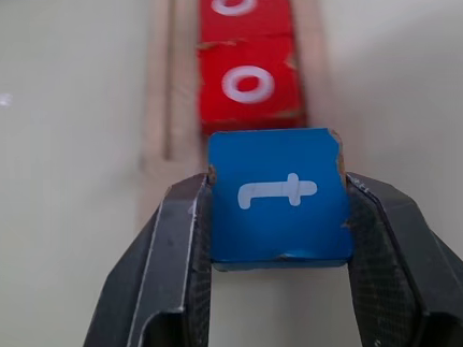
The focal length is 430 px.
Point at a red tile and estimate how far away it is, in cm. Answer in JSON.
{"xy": [249, 6], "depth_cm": 14.0}
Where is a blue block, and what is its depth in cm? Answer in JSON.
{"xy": [280, 199], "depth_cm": 9.2}
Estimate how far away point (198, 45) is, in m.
0.138
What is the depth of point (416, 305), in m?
0.059
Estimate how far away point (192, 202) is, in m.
0.080
